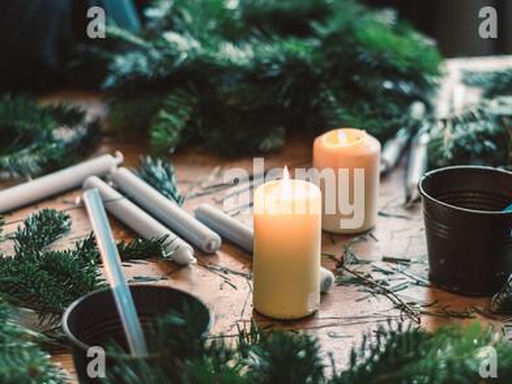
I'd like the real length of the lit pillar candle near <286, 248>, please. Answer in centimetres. I'd guess 13 cm.
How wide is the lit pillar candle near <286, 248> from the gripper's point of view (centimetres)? That'd be about 6 cm.
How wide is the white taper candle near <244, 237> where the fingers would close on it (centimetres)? Approximately 2 cm.
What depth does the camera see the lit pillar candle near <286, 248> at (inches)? Approximately 50 in.
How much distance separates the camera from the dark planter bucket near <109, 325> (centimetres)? Estimated at 116 cm.
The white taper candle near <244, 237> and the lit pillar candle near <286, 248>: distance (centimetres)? Estimated: 15 cm.
